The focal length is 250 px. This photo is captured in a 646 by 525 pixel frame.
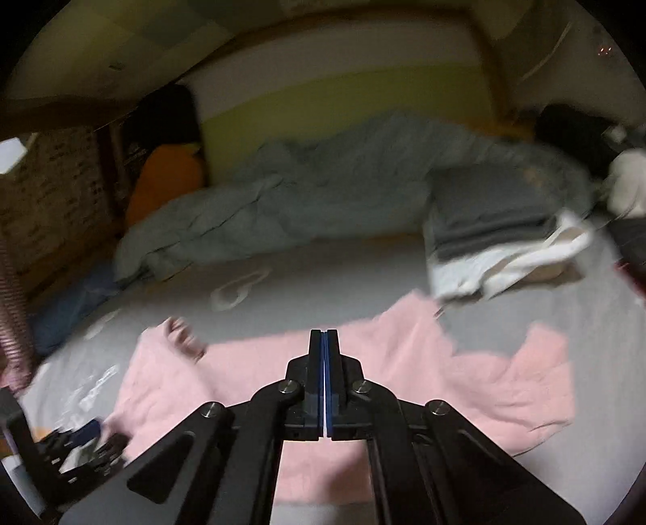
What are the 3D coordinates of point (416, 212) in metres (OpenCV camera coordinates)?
(0.181, -0.117, 0.450)

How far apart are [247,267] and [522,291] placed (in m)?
0.51

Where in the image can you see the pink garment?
[404,383]

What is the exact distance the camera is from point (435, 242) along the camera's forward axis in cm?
25.6

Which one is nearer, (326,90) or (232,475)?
(232,475)

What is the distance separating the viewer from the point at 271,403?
6.8 centimetres

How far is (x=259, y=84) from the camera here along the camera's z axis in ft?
2.77

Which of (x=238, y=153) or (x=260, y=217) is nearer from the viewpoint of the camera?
(x=260, y=217)

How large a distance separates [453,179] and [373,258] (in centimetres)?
18.4

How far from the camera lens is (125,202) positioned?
1019mm

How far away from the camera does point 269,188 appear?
65.5cm

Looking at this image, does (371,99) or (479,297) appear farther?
(371,99)

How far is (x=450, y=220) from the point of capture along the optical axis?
24.4 cm

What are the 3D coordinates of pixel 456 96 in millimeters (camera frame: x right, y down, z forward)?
(615, -811, 799)

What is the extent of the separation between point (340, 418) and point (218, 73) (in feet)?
4.33

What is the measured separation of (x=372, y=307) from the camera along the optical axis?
28.8 cm

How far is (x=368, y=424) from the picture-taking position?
0.06m

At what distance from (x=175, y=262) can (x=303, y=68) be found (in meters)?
0.95
